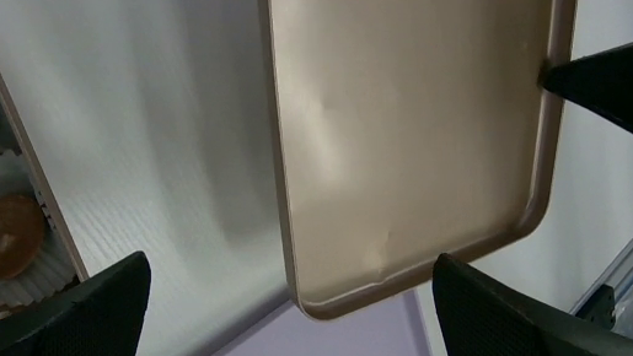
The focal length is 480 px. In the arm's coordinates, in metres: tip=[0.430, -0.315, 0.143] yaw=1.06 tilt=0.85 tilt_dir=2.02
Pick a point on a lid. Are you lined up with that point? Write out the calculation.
Lid: pixel (416, 21)
Where the gripper would land if lowered vertically: (163, 196)
Offset right in the image ~ 0.102 m
Offset up in the image ~ 0.084 m
Image right, in the arm's axes = (cos(yaw), sin(yaw)) = (cos(1.06), sin(1.06)) = (0.489, 0.872)
Image up, in the arm's axes = (-sin(yaw), cos(yaw)) = (-0.872, 0.489)
Move = offset right * image right + offset up * image up = 0.102 * (0.489, 0.872) + 0.084 * (-0.872, 0.489) = (-0.023, 0.130) m
Goal = tip + move = (0.430, -0.315) + (-0.023, 0.130) = (0.407, -0.185) m
Distance to move = sqrt((-0.023)**2 + 0.130**2) = 0.132 m
Lined up (within 0.02 m)? 0.132 >= 0.02, so no
